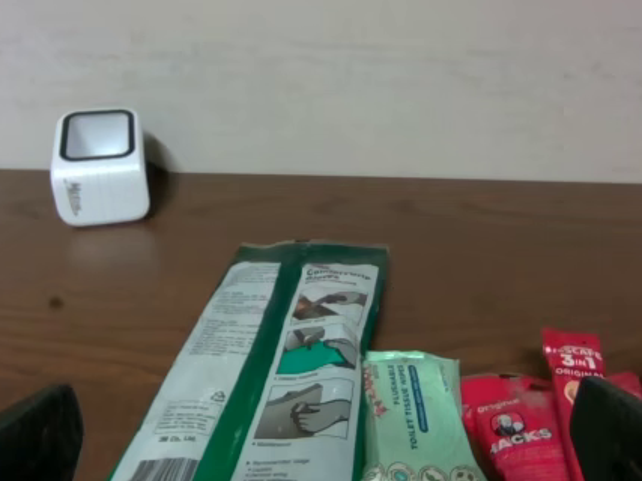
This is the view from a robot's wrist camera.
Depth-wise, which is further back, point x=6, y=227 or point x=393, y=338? point x=6, y=227
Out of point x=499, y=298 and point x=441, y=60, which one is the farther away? point x=441, y=60
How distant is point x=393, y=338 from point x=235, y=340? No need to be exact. 12 cm
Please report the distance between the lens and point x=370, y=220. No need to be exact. 52 cm
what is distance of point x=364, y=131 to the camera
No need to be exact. 59 cm
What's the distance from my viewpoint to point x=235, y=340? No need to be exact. 33 cm
